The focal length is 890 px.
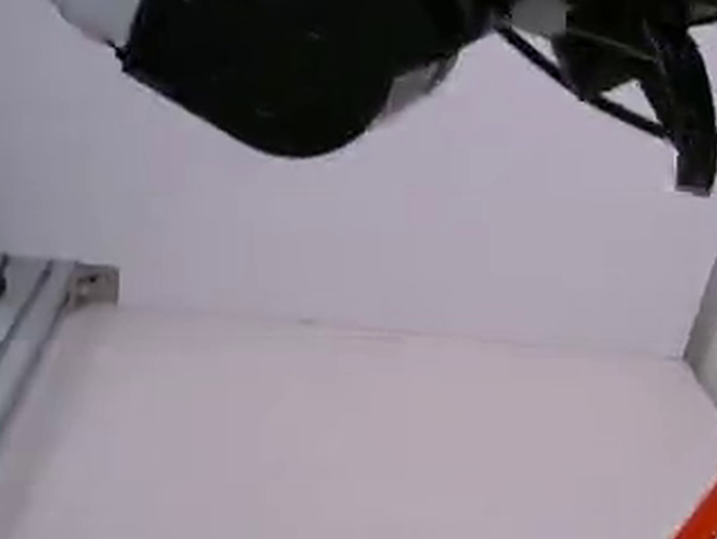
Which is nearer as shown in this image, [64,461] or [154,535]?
[154,535]

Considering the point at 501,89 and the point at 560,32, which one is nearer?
the point at 560,32

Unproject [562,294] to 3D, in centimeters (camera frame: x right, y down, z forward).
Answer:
(21.7, 2.6, 92.3)

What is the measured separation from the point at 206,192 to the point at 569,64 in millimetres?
675

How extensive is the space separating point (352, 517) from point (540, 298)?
0.360 meters

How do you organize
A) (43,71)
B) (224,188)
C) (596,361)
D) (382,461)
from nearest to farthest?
(382,461) < (43,71) < (224,188) < (596,361)

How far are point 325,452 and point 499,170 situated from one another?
0.323 m

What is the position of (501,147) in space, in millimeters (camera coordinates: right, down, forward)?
(140, -118, 850)

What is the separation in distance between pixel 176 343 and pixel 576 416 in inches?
15.02

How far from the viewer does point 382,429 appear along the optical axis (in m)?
0.770

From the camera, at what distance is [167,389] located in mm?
776

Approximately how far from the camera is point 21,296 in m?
0.811

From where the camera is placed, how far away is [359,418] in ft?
2.554

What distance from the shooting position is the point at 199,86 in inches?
8.37

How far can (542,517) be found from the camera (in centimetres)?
69.3

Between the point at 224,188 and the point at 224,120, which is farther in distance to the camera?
the point at 224,188

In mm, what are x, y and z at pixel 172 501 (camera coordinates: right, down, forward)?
(-131, 166, 654)

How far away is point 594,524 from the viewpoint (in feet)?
2.282

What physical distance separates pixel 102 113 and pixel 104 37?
2.057 ft

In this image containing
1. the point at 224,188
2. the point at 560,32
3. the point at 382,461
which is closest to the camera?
the point at 560,32

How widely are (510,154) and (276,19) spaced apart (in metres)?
0.679

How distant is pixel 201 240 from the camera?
2.866 feet

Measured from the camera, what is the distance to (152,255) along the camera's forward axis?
878 millimetres
